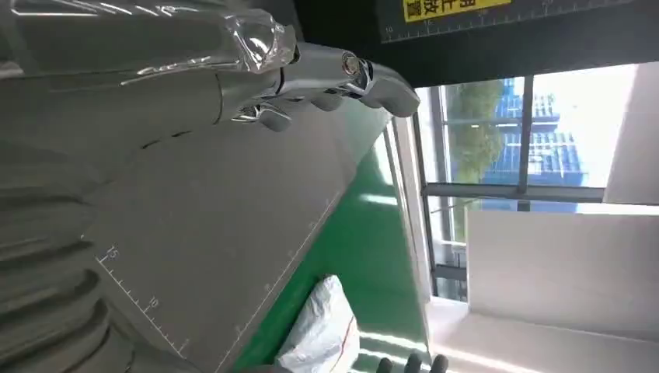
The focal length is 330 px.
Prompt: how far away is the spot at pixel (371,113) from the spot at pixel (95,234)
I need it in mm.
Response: That's roughly 477 mm.

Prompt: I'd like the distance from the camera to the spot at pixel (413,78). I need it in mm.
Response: It's roughly 341 mm from the lens.

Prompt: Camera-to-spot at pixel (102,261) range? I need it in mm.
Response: Looks like 191 mm.

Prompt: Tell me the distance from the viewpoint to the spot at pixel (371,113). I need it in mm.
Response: That's 591 mm.

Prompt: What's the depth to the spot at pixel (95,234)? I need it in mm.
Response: I'd say 188 mm.

